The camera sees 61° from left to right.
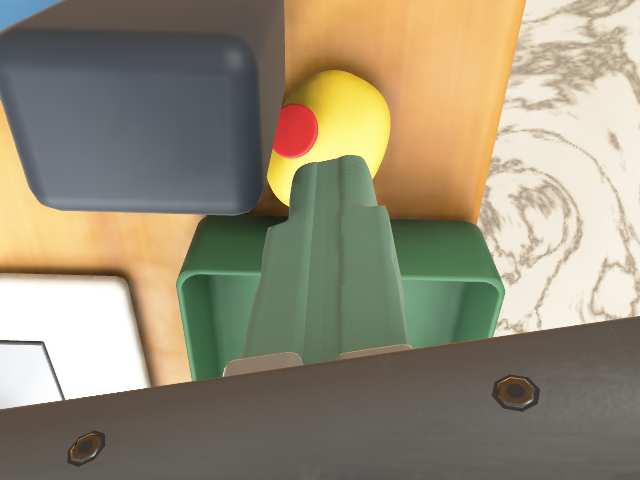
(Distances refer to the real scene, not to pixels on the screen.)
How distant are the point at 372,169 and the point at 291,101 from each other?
42 millimetres

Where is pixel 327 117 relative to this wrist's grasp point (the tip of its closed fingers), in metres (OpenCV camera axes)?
(-0.002, -0.032, 0.052)

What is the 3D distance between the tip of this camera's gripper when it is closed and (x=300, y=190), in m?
0.02

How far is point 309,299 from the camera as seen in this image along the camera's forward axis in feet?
0.33

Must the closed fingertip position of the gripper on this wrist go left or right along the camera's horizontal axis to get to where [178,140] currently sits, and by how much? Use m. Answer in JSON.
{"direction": "left", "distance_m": 0.034}

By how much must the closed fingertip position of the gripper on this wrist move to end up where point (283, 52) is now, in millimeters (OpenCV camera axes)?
(-16, -46, 21)

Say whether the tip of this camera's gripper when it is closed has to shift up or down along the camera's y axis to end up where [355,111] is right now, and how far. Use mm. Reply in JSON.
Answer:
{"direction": "up", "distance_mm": 35}

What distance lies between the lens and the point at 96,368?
0.31 metres

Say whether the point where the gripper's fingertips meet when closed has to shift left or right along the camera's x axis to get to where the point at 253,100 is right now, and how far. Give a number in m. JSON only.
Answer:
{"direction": "left", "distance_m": 0.018}

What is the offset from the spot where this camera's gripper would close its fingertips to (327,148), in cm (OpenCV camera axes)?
(-0.2, -2.1, 5.3)

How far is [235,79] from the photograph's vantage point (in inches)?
4.22

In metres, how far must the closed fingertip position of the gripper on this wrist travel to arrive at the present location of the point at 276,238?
0.04

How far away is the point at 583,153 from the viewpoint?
42.01 inches

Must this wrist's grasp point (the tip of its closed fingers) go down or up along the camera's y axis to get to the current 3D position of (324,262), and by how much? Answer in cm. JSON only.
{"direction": "down", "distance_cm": 1.8}

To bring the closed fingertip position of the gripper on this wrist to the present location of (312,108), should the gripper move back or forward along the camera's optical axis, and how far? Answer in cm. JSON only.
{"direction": "forward", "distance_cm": 5.3}

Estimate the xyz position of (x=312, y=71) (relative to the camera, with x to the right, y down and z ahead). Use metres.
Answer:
(-0.003, -0.070, 0.225)

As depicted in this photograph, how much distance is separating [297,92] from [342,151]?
31mm

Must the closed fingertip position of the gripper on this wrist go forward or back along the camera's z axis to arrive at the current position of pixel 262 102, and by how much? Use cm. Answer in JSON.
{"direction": "back", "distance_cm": 3.3}

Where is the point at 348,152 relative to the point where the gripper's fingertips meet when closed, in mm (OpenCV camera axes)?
(6, -20, 56)

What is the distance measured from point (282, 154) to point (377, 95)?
47 mm
